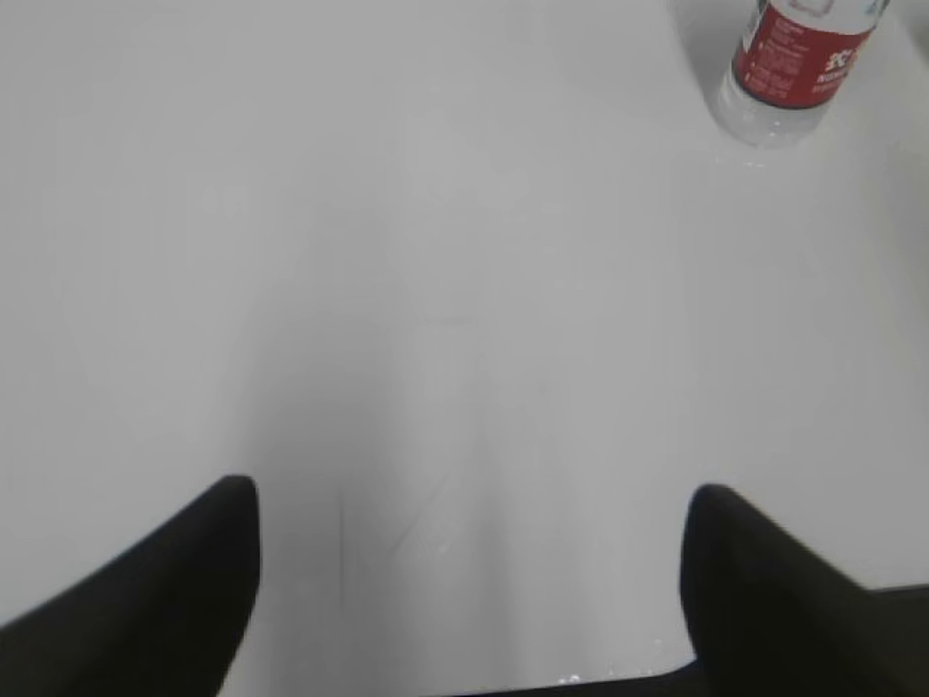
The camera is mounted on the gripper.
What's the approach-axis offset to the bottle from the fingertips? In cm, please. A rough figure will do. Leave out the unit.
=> 28
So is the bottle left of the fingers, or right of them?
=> right
